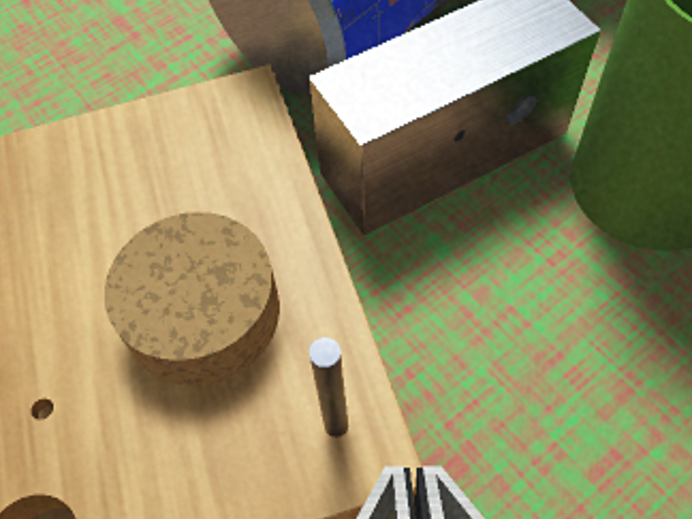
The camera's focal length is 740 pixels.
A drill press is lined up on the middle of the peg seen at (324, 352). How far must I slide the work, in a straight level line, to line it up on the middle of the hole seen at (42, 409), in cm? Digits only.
8.6
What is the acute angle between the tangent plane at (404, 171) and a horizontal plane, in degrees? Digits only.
90
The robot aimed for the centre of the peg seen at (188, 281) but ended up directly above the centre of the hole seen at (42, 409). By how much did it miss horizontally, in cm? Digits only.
5.4
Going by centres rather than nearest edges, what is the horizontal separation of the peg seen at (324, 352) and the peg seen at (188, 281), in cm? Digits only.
5.5
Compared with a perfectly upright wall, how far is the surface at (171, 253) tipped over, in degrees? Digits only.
90
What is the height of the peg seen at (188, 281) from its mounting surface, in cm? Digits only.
1.9
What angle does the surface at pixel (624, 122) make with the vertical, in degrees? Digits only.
1
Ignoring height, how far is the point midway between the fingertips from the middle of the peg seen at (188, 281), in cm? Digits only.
9.3
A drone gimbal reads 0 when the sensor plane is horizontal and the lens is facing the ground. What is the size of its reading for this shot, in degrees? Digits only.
31
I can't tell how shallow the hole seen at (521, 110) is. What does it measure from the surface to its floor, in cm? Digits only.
0.5
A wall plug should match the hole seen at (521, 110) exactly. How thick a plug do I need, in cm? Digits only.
1.2
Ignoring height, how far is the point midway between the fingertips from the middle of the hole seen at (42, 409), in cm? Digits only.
11.0
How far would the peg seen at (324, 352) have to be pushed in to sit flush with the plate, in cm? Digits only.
5.1
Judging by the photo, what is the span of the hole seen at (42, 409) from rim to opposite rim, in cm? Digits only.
0.7
